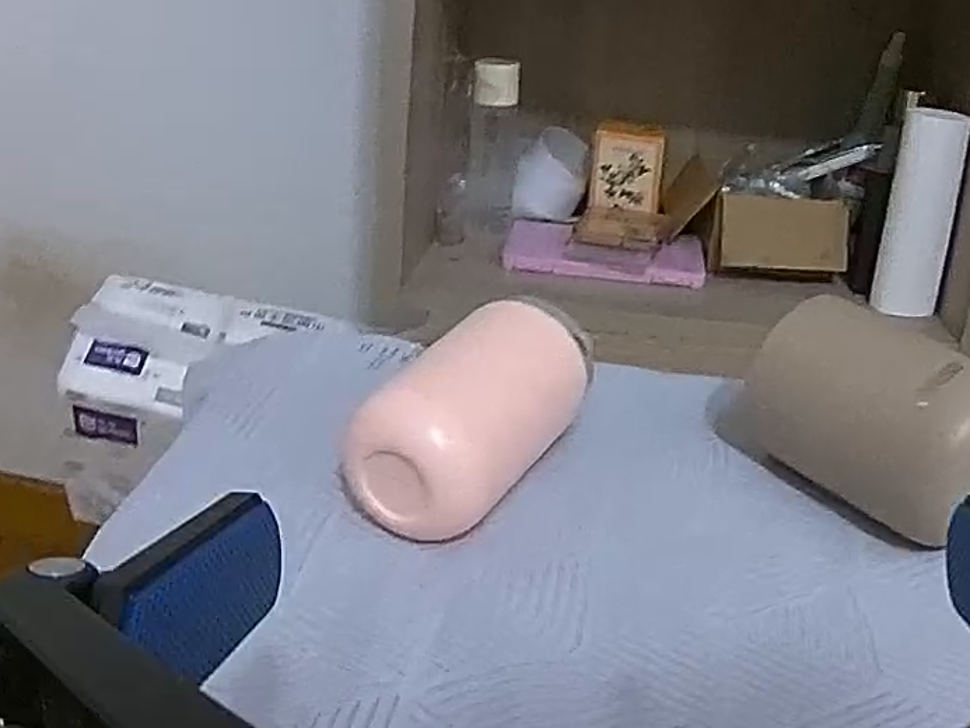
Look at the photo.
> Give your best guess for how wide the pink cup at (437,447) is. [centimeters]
5.8
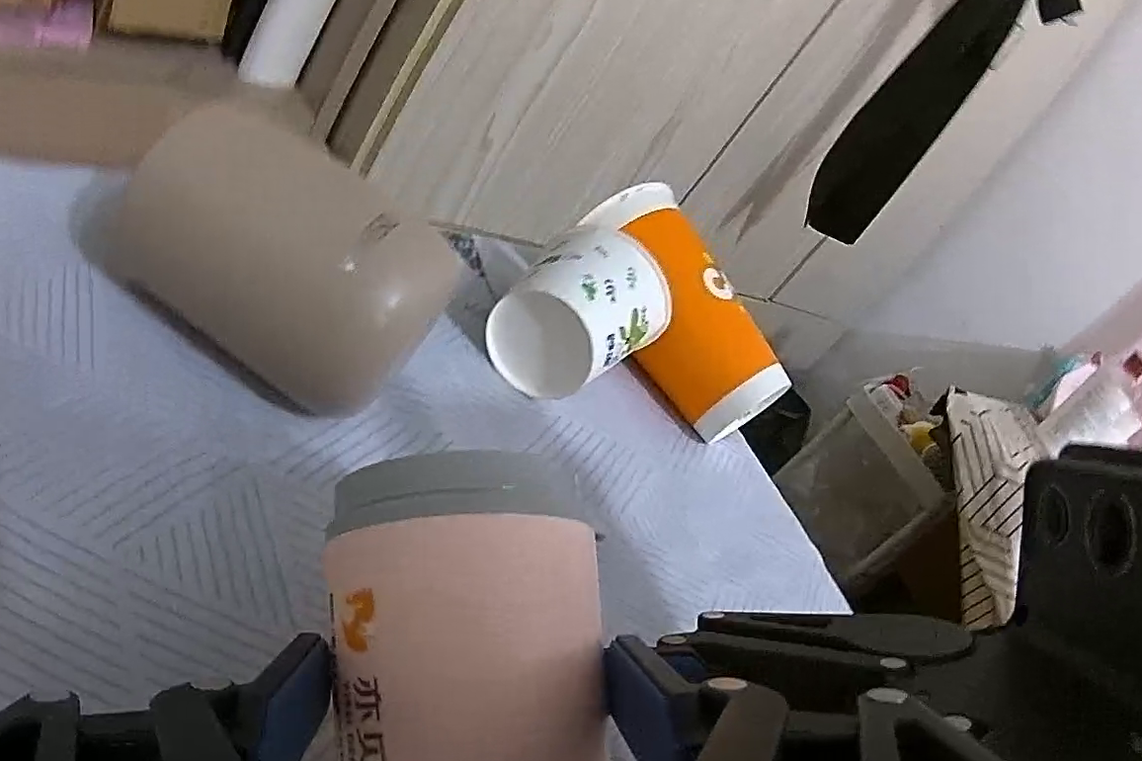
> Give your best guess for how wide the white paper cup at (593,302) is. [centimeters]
5.8
